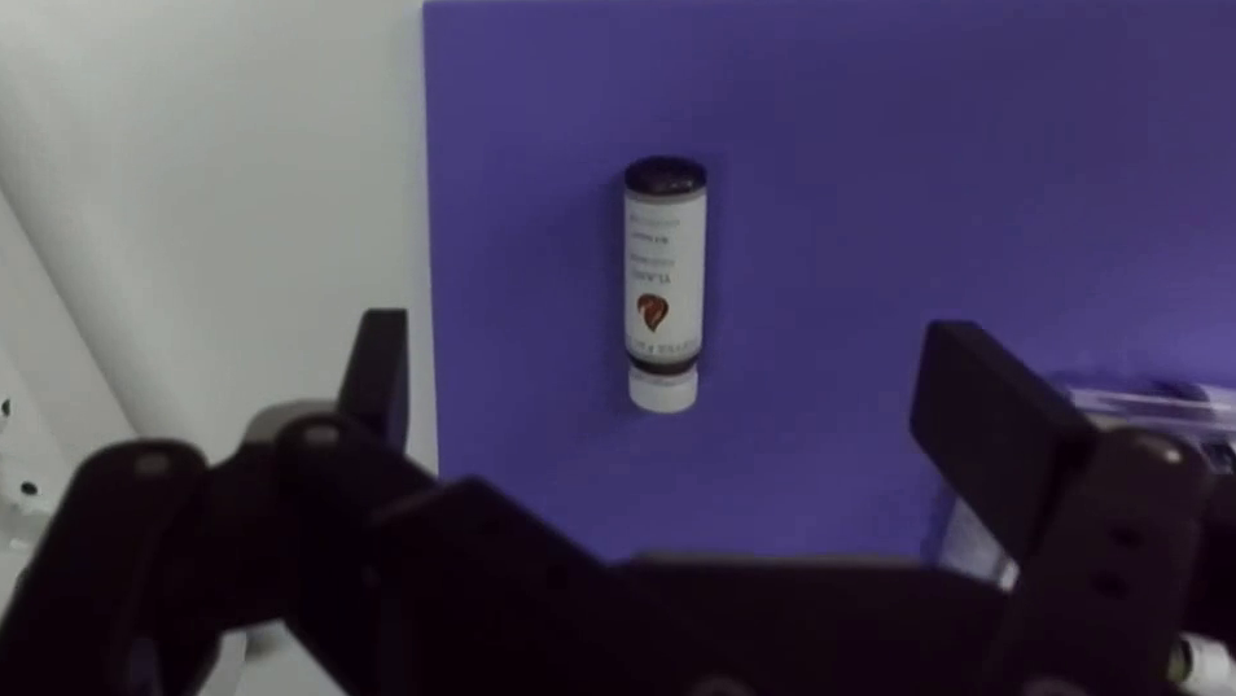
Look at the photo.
[request] I'm curious how wide the bottle seen at column 666, row 182 is. No need to be exact. Reply in plain English.
[reply] I'd say 2 cm.
[request] How long does the bottle seen at column 666, row 182 measure from end to end? No need to be exact. Reply in plain English.
[reply] Probably 8 cm.
